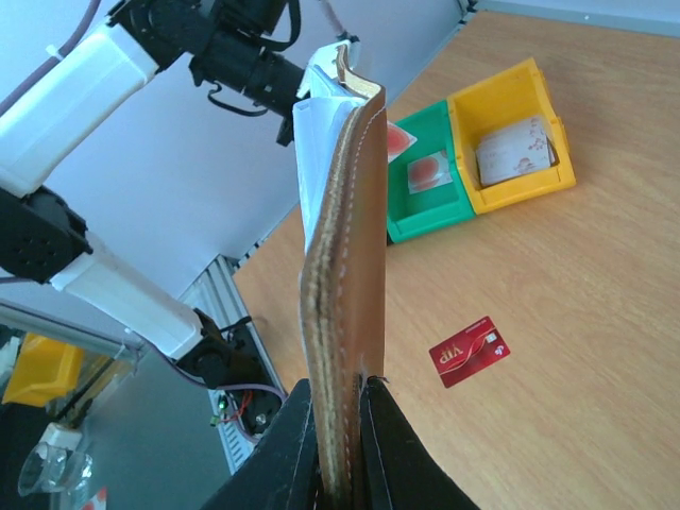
(1) Which object has the smaller footprint in reality, the red card at (475,347) or the yellow bin at (499,101)?
Solution: The red card.
(2) which way must the red card at (475,347) travel sideways to end up centred in the photo?
Solution: Left.
(3) If you start at the yellow bin at (499,101) and move toward the red card at (475,347) in the picture, do you go down or up?
Solution: Down.
